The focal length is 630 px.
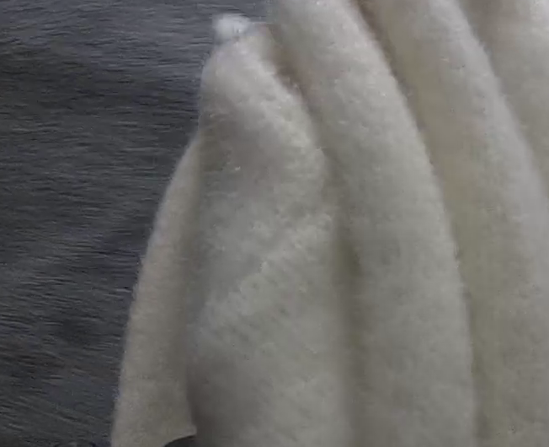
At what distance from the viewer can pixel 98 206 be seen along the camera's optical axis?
0.712 feet

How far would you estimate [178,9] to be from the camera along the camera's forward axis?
256 millimetres

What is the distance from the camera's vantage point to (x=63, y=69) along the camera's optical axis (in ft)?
0.747

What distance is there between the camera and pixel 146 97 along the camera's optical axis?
239mm

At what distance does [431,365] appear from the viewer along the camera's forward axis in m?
0.092

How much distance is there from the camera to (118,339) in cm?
20.4

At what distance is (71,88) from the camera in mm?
227

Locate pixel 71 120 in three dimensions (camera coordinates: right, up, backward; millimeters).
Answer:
(-77, 38, -223)

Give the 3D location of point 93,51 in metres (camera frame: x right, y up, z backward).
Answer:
(-0.074, 0.067, -0.235)

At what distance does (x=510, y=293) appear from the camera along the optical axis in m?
0.095

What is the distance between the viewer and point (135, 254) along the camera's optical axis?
0.710 ft

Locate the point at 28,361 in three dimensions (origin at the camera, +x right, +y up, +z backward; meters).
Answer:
(-0.082, -0.043, -0.191)
